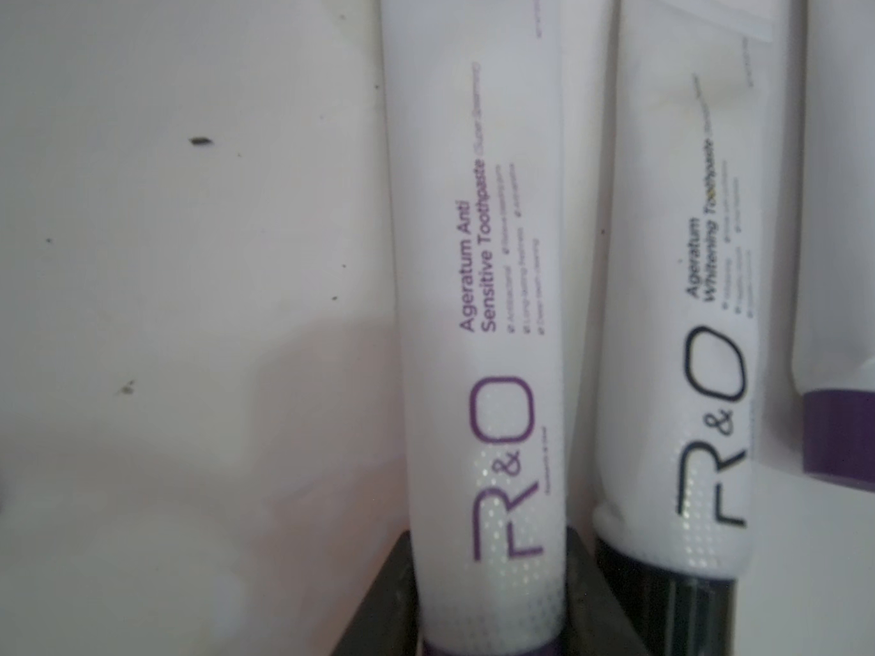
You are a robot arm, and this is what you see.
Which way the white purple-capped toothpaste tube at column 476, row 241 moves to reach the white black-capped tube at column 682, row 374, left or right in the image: right.
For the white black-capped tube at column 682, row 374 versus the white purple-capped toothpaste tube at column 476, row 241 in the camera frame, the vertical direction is down.
